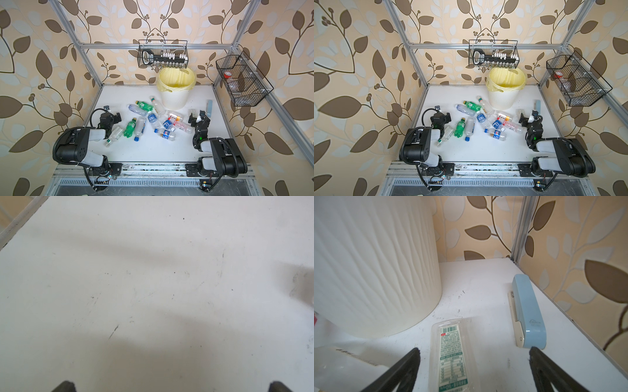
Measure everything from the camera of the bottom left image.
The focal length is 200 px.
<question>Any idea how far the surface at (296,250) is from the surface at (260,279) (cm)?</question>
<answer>About 6.0 cm.</answer>
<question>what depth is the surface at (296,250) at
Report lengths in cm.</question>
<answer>About 19.5 cm.</answer>
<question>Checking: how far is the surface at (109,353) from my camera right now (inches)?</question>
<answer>The surface at (109,353) sits about 6.2 in away.</answer>
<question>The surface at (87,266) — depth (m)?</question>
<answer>Close to 0.198 m.</answer>
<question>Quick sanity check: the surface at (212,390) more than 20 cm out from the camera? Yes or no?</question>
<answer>no</answer>
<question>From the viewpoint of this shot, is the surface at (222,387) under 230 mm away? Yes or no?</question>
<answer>yes</answer>
